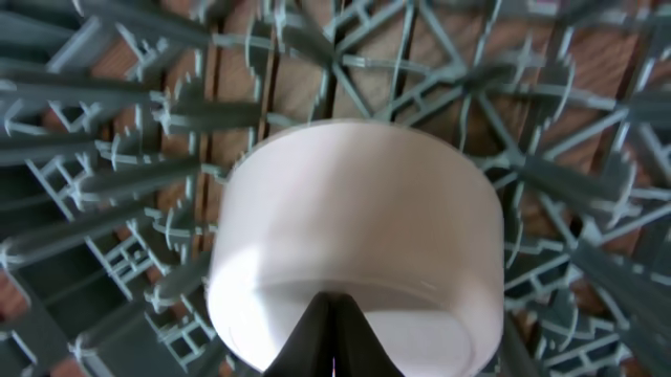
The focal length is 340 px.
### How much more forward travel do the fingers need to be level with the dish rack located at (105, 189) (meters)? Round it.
Approx. 0.05 metres

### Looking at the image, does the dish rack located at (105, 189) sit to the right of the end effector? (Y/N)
N

